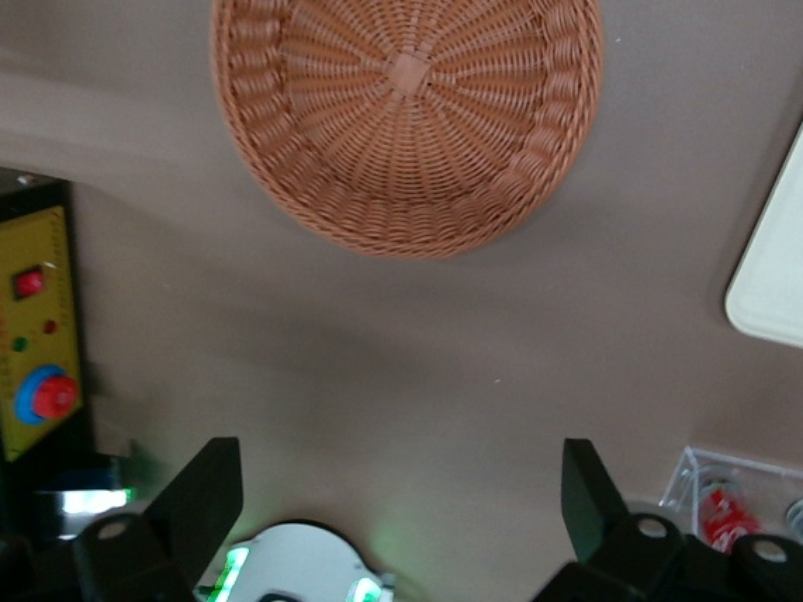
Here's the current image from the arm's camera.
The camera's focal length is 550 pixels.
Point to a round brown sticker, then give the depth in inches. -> can't see any round brown sticker
Point to the basket. -> column 408, row 75
